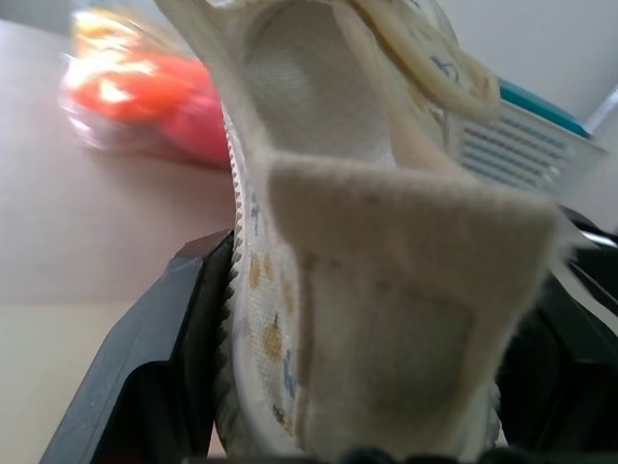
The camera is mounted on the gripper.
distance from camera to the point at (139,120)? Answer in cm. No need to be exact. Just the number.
26

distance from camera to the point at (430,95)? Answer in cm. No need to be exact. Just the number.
8

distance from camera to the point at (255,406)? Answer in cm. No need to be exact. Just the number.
6

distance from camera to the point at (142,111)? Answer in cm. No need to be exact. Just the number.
26

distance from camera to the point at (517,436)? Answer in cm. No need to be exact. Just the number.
7

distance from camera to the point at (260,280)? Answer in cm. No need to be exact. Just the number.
6

